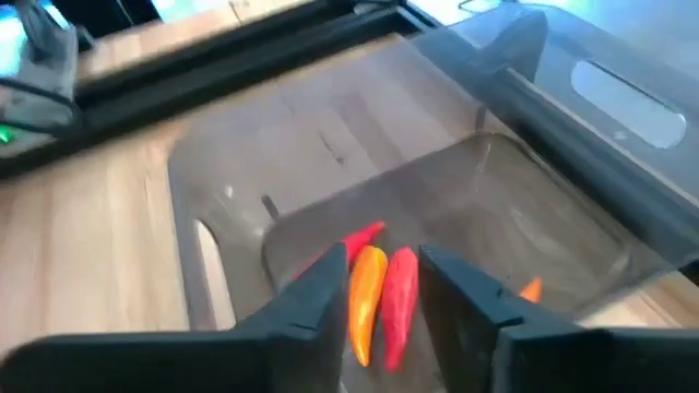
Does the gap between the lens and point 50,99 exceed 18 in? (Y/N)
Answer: N
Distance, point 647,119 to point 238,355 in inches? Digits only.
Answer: 7.5
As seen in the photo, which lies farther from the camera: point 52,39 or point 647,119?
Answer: point 52,39
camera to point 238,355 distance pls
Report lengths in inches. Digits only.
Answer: 1.3
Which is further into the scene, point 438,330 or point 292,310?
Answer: point 438,330
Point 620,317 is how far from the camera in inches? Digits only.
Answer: 6.4
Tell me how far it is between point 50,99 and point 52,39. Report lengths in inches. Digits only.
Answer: 4.3
